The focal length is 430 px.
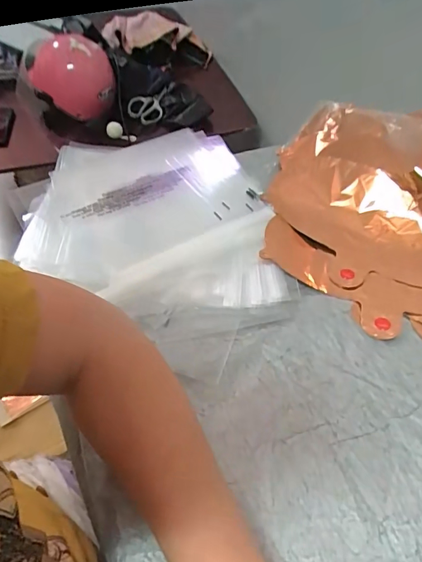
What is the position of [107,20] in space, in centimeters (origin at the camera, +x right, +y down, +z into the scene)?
(-34.3, -86.6, 142.9)

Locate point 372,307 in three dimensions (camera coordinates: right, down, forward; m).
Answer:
(0.170, 0.028, 0.456)

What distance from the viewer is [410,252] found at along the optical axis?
1.619 ft

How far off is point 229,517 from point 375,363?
216 millimetres

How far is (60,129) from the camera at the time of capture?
49.19 inches

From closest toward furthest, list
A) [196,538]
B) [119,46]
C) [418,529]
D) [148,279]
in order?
[196,538] → [418,529] → [148,279] → [119,46]

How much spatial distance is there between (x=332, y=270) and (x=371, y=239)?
0.220 ft

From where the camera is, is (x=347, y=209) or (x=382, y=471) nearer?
(x=382, y=471)

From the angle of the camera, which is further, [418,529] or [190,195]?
[190,195]

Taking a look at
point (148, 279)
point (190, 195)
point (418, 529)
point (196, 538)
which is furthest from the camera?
point (190, 195)

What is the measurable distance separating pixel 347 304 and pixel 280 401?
141mm

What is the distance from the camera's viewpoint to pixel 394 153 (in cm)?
68.6

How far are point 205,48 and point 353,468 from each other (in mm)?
1505

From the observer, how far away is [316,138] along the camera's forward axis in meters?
0.638

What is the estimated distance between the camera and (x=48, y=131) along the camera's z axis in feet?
4.267

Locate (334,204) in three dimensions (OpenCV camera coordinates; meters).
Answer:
(0.155, -0.096, 0.539)

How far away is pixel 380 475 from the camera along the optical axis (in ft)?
1.134

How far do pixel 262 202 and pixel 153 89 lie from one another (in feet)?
3.415

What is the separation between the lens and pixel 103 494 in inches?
12.91

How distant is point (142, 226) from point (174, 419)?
272 millimetres

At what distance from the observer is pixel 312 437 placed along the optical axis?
362 mm

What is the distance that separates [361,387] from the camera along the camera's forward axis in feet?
1.293

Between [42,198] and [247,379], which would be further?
[42,198]
